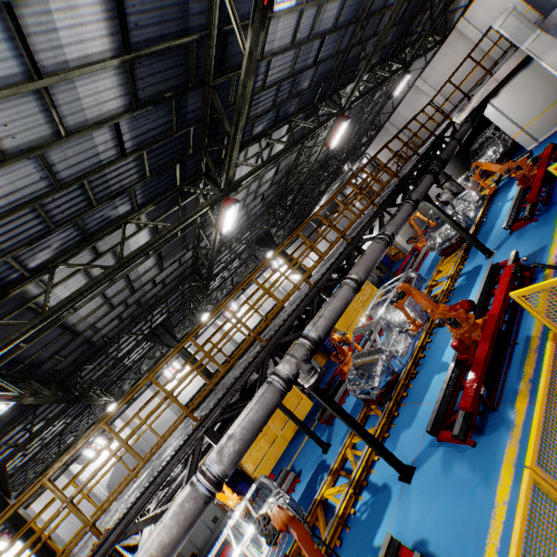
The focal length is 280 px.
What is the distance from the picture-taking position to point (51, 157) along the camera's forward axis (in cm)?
483

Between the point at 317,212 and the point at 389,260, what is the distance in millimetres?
13785

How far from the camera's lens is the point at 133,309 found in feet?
41.4

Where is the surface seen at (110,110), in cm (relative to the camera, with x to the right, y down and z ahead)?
(-306, -304, 506)

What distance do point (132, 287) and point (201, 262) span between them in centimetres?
517

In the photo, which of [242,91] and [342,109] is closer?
[242,91]

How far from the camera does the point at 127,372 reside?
65.5 feet

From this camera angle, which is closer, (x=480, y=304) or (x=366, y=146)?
(x=480, y=304)

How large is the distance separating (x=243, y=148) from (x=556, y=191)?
10.8 m

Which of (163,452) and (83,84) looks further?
(163,452)

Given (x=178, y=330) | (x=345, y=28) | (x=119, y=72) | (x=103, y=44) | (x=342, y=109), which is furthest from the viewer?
(x=178, y=330)

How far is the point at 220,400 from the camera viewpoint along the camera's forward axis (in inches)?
216

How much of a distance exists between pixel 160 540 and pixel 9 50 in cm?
686

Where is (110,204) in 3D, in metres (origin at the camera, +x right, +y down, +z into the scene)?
(-4.08, -1.79, 6.78)

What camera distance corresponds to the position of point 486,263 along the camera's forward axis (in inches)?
388

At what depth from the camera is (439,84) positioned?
21.8m

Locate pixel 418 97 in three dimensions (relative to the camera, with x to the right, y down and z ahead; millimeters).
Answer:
(11599, -15067, 23125)

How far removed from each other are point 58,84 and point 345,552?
32.9 ft

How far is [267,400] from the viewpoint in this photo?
521 centimetres

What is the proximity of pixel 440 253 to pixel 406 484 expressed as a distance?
10.2 meters

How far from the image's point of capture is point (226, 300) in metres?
6.36

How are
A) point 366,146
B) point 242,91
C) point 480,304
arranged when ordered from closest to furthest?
point 242,91 → point 480,304 → point 366,146

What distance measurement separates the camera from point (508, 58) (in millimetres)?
10750
